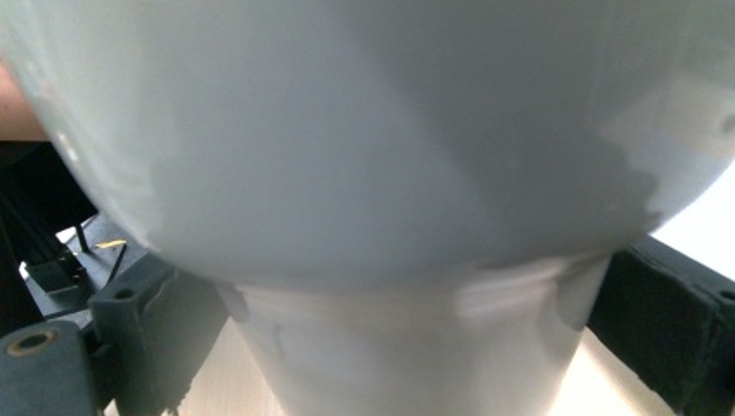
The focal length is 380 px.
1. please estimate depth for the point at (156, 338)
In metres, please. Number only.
0.067
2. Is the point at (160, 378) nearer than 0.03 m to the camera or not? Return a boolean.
False
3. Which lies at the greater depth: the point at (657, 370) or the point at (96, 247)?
point at (96, 247)
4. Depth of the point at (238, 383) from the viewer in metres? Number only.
0.182
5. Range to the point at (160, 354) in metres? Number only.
0.068
